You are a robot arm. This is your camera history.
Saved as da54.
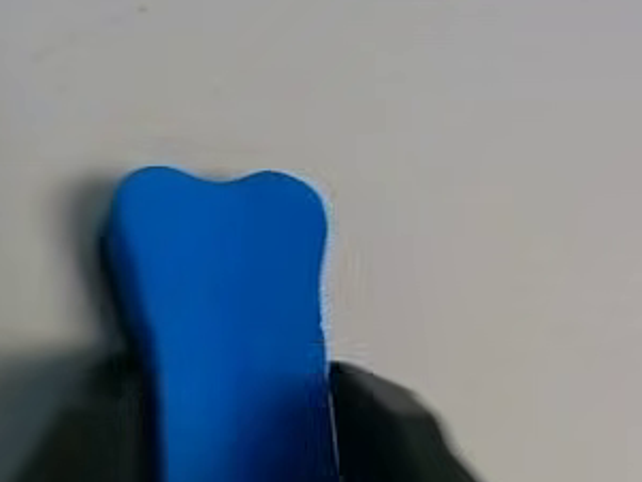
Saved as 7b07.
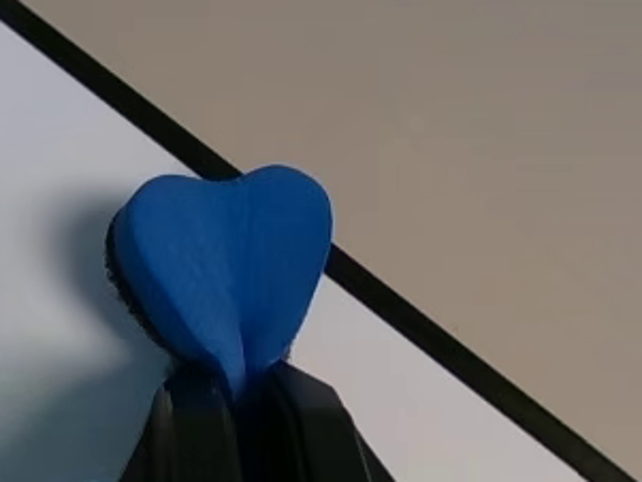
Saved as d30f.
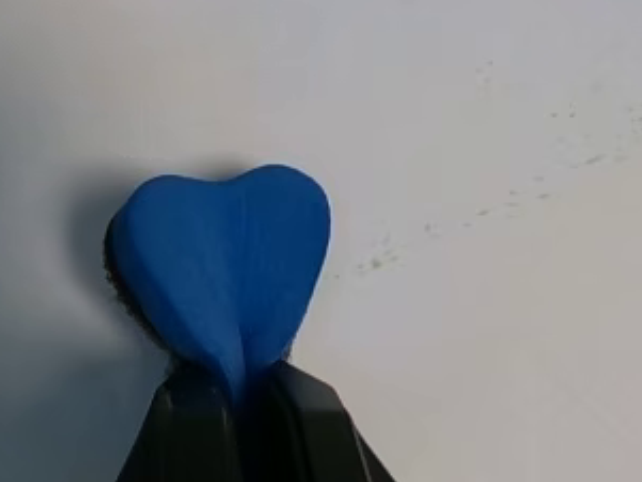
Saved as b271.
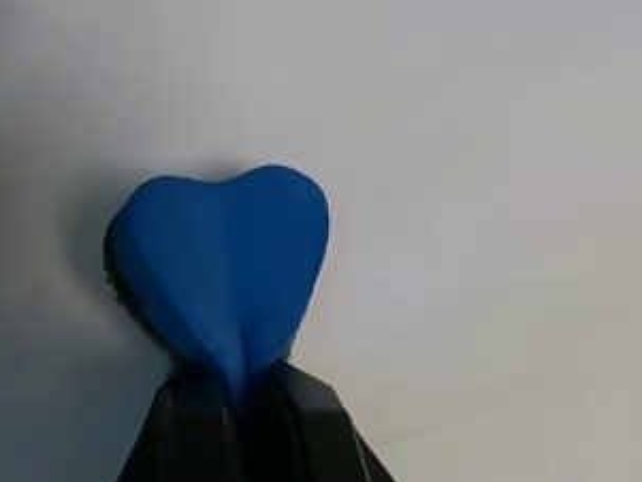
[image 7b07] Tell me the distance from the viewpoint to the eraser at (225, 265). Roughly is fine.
5 inches
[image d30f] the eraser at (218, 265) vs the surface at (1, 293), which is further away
the surface at (1, 293)
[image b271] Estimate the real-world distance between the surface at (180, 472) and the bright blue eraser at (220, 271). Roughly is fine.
2 inches
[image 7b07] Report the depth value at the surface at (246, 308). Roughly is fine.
5 inches
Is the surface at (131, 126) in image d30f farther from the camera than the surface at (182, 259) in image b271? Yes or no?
yes
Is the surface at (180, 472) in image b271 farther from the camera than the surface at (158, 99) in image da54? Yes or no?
no
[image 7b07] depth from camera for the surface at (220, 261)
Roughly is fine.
5 inches
